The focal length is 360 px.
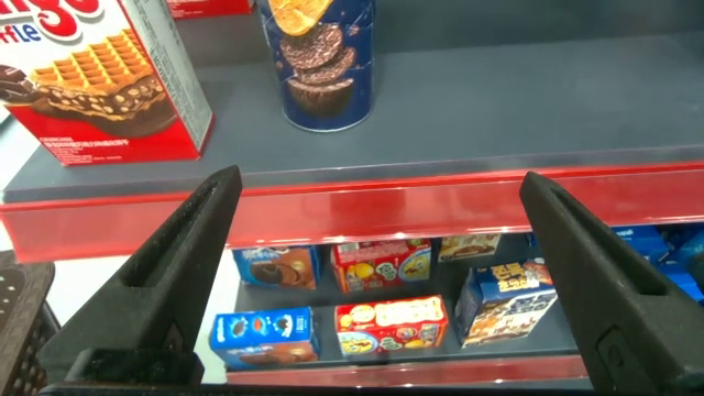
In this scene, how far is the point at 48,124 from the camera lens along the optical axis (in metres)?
0.217

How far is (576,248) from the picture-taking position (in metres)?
0.094

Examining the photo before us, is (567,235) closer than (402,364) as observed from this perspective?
Yes

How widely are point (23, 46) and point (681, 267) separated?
2.255ft

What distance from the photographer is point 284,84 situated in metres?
0.234

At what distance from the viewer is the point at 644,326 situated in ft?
0.235

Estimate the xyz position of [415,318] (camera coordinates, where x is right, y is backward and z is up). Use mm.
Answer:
(84, -473, -155)

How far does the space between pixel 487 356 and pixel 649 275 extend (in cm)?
49.4

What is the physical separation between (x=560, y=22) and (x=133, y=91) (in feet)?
1.154

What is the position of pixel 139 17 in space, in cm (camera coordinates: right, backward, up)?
(-10.7, -17.9, 9.2)

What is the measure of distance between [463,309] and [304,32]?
0.415 meters

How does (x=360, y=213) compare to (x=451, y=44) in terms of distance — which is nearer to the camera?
(x=360, y=213)

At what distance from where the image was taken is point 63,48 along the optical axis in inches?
7.16

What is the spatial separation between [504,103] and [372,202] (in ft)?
0.402

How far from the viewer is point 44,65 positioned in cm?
18.8

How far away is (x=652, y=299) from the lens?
76mm

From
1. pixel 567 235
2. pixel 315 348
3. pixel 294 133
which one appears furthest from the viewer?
pixel 315 348

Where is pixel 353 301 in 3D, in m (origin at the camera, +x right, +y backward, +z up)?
(0.003, -0.575, -0.162)

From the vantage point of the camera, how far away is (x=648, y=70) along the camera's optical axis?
0.898ft

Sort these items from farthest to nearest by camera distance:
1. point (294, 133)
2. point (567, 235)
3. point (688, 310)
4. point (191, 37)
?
point (191, 37)
point (294, 133)
point (567, 235)
point (688, 310)

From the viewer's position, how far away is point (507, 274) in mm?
437

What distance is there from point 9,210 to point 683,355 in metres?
0.325

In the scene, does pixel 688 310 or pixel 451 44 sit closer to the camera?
pixel 688 310
